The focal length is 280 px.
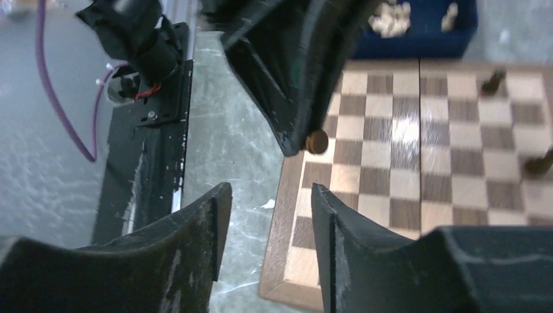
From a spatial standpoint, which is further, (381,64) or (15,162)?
(15,162)

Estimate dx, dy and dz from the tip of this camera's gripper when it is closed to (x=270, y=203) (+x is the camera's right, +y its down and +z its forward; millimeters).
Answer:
(-7, 38, 181)

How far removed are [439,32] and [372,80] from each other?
13.3 centimetres

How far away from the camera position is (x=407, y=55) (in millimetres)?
341

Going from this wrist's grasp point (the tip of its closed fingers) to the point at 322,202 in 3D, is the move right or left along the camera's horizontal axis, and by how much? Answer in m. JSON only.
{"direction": "right", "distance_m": 0.022}

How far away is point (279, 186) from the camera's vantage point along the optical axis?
31.1cm

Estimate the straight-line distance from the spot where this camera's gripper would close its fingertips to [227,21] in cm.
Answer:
10.0

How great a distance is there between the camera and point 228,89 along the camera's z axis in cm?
41.4

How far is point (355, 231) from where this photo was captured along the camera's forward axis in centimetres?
8.3

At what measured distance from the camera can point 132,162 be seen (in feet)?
1.264

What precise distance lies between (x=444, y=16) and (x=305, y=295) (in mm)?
401

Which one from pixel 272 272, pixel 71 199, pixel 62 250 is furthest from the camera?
pixel 71 199

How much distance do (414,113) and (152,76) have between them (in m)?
0.358

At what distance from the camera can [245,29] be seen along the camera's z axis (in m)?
0.154

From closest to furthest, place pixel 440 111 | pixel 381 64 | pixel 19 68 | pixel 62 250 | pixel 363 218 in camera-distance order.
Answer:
pixel 62 250, pixel 363 218, pixel 440 111, pixel 381 64, pixel 19 68

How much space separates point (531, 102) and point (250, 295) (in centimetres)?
35.7

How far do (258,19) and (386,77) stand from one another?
0.782 ft

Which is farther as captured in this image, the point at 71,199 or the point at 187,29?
the point at 187,29

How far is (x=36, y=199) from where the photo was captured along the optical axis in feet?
1.295

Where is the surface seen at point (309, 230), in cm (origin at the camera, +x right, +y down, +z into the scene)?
(2.8, 7.6, 28.4)

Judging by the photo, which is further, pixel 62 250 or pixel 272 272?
pixel 272 272

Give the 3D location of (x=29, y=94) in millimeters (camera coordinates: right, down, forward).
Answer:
(-444, -107, 493)

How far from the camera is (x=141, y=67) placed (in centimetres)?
39.4

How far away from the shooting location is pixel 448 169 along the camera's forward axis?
282 millimetres

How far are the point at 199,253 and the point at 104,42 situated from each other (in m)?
0.354

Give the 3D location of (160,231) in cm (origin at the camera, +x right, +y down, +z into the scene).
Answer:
(-3.6, 2.3, 8.5)

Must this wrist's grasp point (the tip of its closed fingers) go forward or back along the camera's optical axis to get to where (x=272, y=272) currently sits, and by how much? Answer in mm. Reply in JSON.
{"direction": "forward", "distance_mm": 126}
